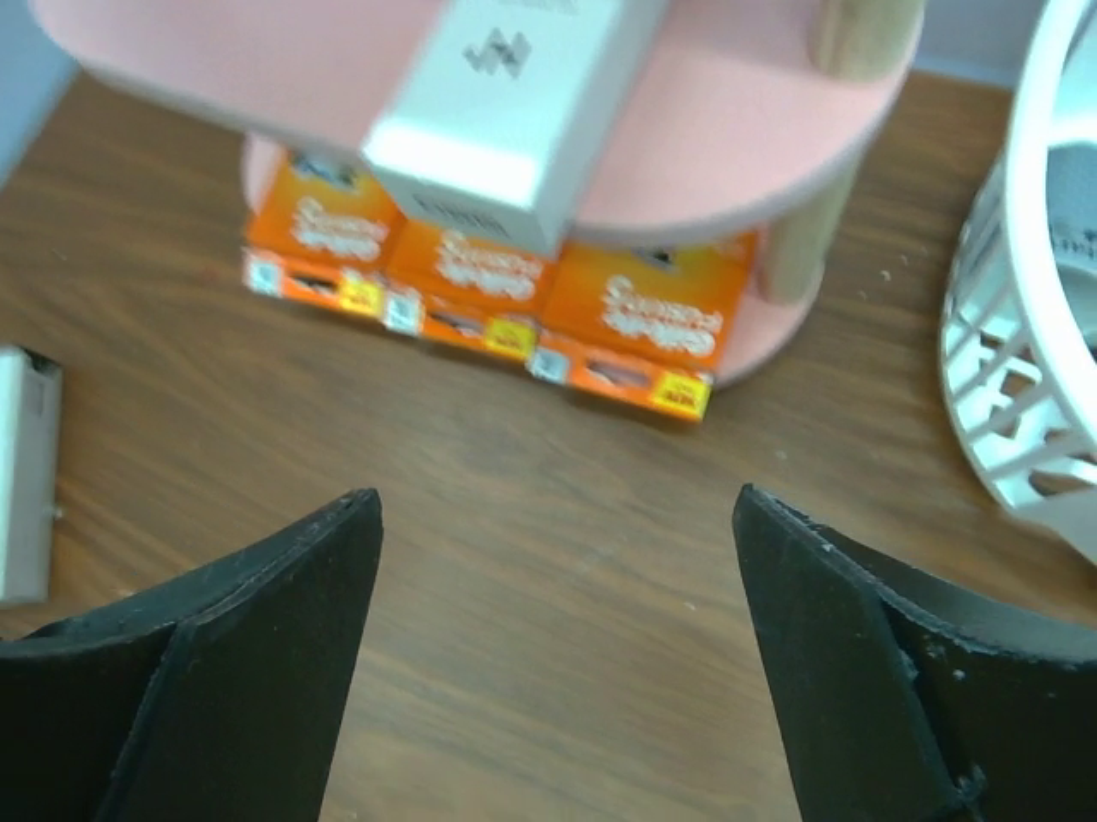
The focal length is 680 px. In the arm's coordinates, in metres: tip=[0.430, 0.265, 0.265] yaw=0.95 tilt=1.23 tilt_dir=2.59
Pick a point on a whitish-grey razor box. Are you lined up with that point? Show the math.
Whitish-grey razor box: pixel (515, 103)
Spot straight below the gripper: (643, 597)
Offset right in the image ~ -0.013 m
Offset up in the image ~ 0.118 m
Image right, in the arm's axes = (cos(yaw), sin(yaw)) = (cos(0.95), sin(0.95)) = (0.582, 0.813)
Image up, in the arm's axes = (-sin(yaw), cos(yaw)) = (-0.813, 0.582)
Move = offset right * image right + offset up * image up = -0.013 * (0.582, 0.813) + 0.118 * (-0.813, 0.582) = (-0.103, 0.058) m
Target = tip + move = (0.430, 0.265) + (-0.103, 0.058) = (0.327, 0.323) m
Distance to move = sqrt((-0.103)**2 + 0.058**2) = 0.118 m
Lined up (within 0.02 m)? 0.118 >= 0.02, so no
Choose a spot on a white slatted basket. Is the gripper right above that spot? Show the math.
White slatted basket: pixel (1029, 343)
Spot straight below the gripper: (643, 597)
Offset right in the image ~ 0.147 m
Offset up in the image ~ 0.071 m
Image right, in the arm's axes = (cos(yaw), sin(yaw)) = (cos(0.95), sin(0.95)) = (0.582, 0.813)
Image up, in the arm's axes = (-sin(yaw), cos(yaw)) = (-0.813, 0.582)
Move = offset right * image right + offset up * image up = 0.147 * (0.582, 0.813) + 0.071 * (-0.813, 0.582) = (0.028, 0.161) m
Target = tip + move = (0.430, 0.265) + (0.028, 0.161) = (0.458, 0.426) m
Distance to move = sqrt(0.028**2 + 0.161**2) = 0.163 m
Lined up (within 0.02 m)? 0.163 >= 0.02, so no
